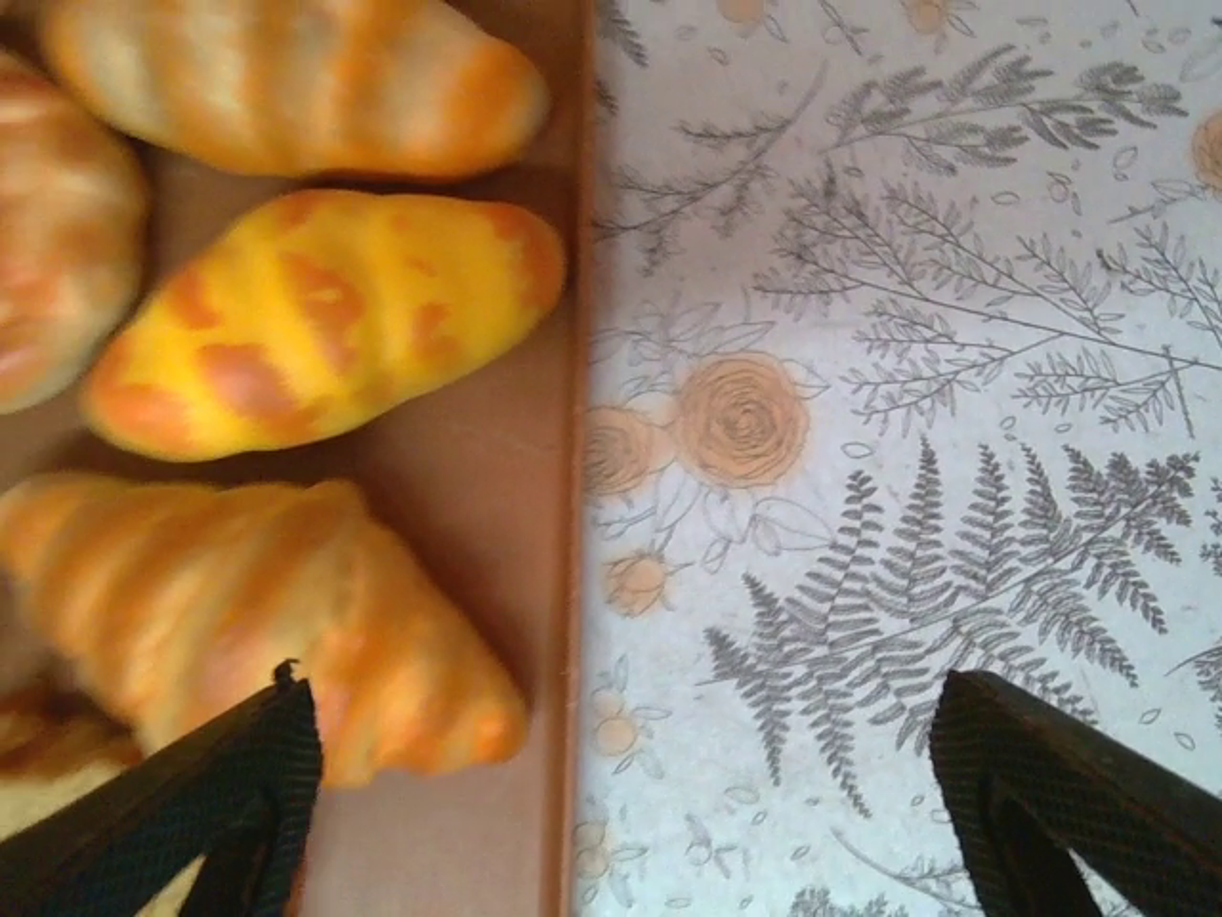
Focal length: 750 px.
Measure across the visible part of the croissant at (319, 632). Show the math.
Physical size ~ 11.1 cm
Opposite edges: (34, 626), (480, 636)
Apparent size = sqrt((480 - 34)**2 + (636 - 626)**2) = 446 px
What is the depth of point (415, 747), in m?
0.18
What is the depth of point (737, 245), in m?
0.22
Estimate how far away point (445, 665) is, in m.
0.18
